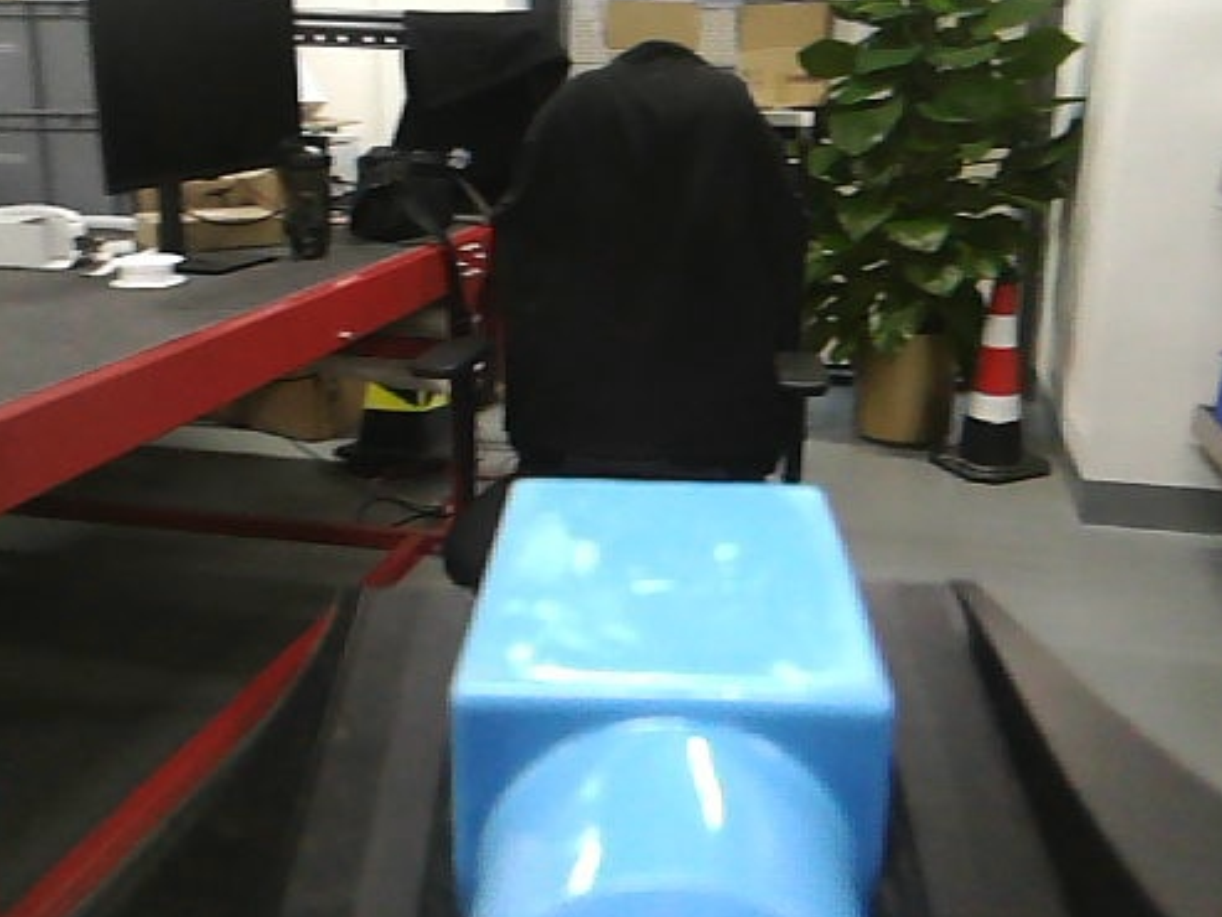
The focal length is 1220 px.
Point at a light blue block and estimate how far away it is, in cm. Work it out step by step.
Location: (670, 710)
Opposite edges: (449, 727), (896, 727)
Size in pixels = 896 − 449 = 447 px
True size ≈ 2.9 cm
Distance = focal length × true size ÷ size in pixels = 1220 × 2.9 ÷ 447 = 7.9 cm
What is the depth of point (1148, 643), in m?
2.366
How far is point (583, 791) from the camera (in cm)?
7.6
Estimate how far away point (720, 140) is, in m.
2.080
